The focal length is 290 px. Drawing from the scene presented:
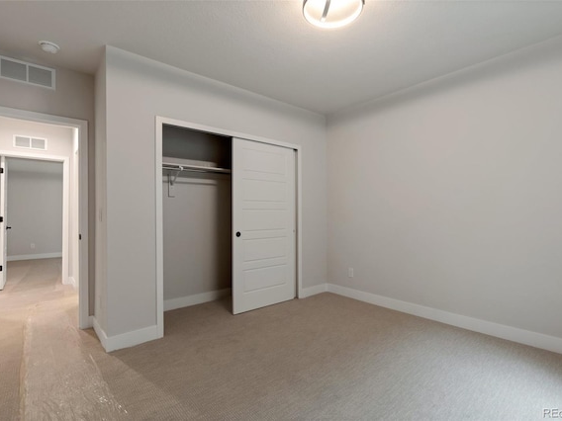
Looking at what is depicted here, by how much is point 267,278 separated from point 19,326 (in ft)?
8.82

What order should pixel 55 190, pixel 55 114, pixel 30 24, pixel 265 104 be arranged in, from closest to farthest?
pixel 30 24 → pixel 55 114 → pixel 265 104 → pixel 55 190

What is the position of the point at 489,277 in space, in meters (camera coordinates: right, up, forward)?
(2.06, -0.66, 2.77)

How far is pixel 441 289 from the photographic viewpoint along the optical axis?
3.11m

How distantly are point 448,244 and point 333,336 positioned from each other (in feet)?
5.24

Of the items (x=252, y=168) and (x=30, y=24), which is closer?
(x=30, y=24)

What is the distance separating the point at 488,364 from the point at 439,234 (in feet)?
4.36

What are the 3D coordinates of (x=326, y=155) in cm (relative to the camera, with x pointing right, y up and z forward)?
(70, 85, 442)

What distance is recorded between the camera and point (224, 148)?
4.20 m

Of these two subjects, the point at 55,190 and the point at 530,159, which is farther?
the point at 55,190

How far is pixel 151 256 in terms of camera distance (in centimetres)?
279

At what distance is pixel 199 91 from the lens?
3145mm

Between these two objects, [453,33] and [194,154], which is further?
[194,154]

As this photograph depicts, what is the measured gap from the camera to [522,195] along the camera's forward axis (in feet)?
8.39

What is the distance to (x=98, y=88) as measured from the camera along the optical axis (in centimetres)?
293

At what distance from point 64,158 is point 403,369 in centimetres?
554

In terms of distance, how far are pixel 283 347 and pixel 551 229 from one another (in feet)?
8.42

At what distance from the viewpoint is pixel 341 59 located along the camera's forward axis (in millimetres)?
2757

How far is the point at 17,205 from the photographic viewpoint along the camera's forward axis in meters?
7.93

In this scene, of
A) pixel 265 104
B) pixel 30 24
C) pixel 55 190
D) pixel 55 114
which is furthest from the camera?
pixel 55 190

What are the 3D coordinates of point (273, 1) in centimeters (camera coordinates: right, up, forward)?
(-5, 147, 200)

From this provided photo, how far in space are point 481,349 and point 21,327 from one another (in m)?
4.52

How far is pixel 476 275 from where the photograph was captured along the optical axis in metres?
2.86
